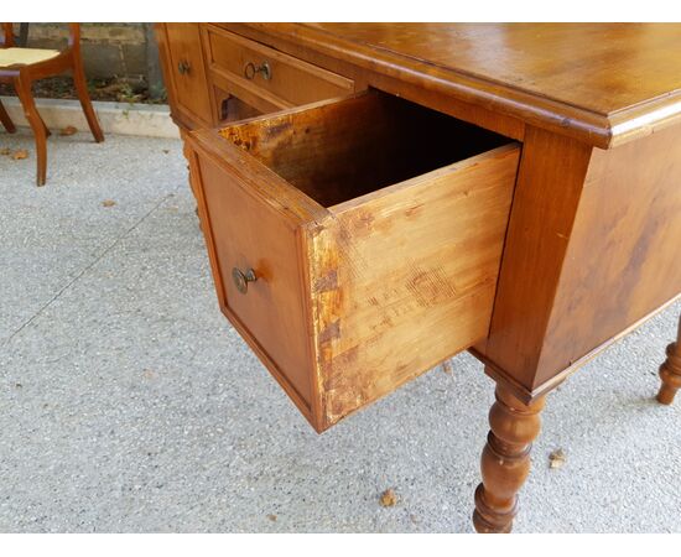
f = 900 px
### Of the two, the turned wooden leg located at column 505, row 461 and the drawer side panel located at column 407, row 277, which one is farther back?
The turned wooden leg sits farther back.

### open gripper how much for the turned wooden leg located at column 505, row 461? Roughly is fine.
Looks like 8 cm.

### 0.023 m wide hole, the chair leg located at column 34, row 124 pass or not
No

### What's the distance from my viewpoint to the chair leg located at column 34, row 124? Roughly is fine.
Looks like 308 cm.

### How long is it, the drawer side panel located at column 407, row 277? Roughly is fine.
That's around 42 cm.

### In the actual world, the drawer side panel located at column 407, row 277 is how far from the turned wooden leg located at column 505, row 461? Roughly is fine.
About 45 cm apart.

